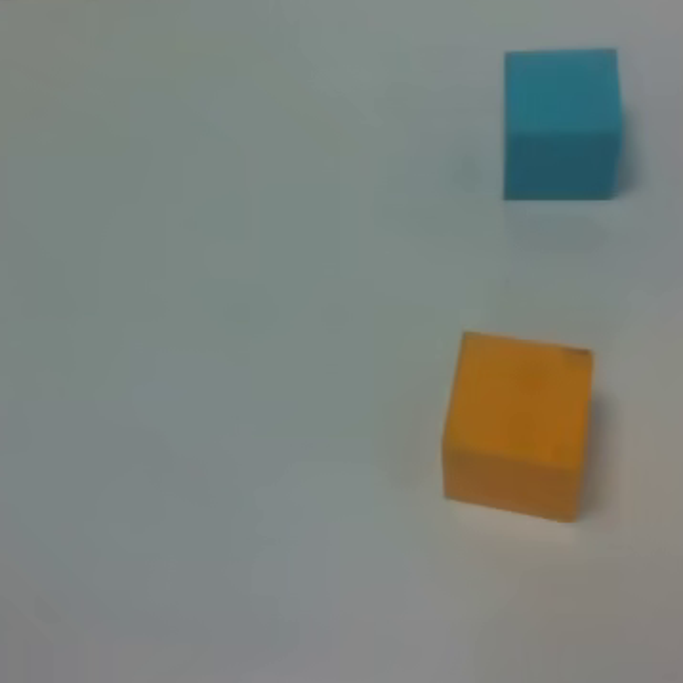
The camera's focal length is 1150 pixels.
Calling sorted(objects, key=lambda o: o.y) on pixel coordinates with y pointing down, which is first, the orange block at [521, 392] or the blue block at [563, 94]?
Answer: the blue block
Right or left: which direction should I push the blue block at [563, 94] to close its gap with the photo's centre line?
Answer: left
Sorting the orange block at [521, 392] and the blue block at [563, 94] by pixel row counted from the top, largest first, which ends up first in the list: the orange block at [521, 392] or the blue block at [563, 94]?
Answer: the orange block
